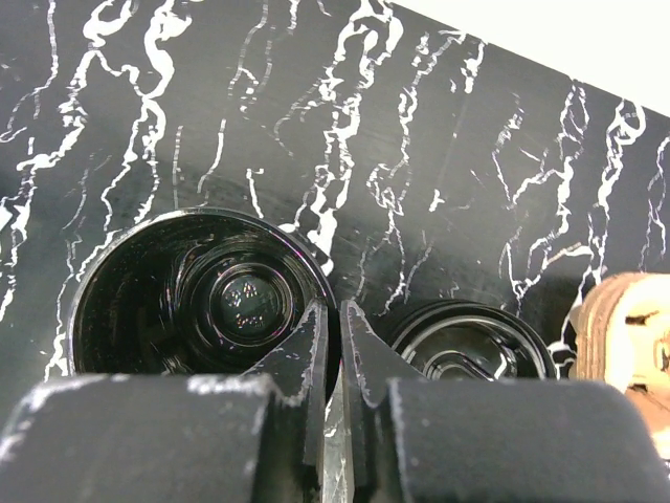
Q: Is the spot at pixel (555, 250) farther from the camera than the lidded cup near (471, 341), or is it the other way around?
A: The spot at pixel (555, 250).
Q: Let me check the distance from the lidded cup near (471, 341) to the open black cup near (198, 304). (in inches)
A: 6 in.
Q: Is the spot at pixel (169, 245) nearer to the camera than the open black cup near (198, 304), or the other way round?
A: The spot at pixel (169, 245).
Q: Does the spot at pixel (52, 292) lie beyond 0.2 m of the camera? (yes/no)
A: Yes.
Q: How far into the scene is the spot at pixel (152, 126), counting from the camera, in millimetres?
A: 280 mm.
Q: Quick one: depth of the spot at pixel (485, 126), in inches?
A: 12 in.
